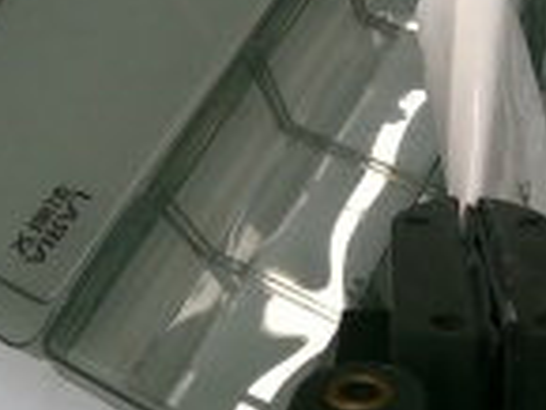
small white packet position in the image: (487, 65)
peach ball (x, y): peach ball not visible
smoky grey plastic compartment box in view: Y
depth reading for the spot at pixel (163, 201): 23 cm
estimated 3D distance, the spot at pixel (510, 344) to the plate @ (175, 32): not found
